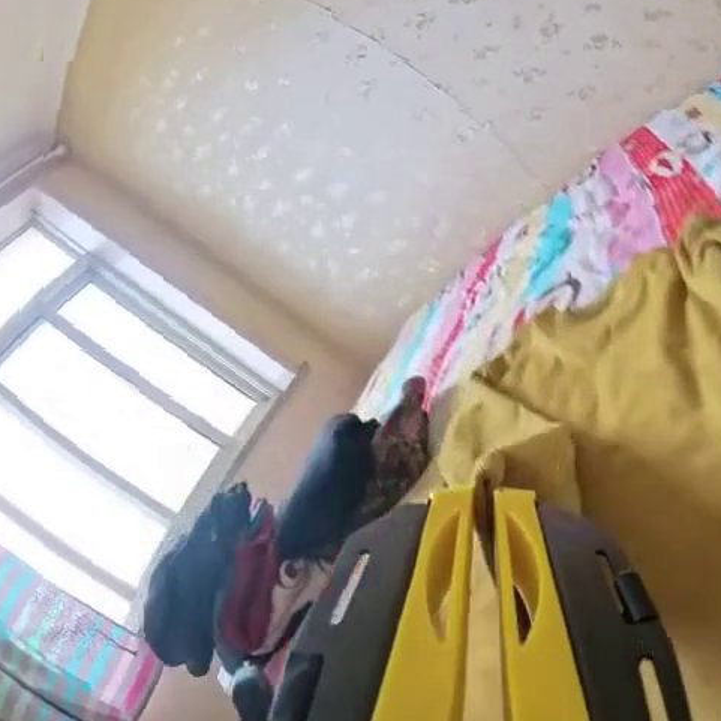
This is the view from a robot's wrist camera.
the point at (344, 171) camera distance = 1.8m
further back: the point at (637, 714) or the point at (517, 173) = the point at (517, 173)
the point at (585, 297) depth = 0.6m
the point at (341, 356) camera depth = 2.4m
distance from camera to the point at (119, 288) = 2.2m
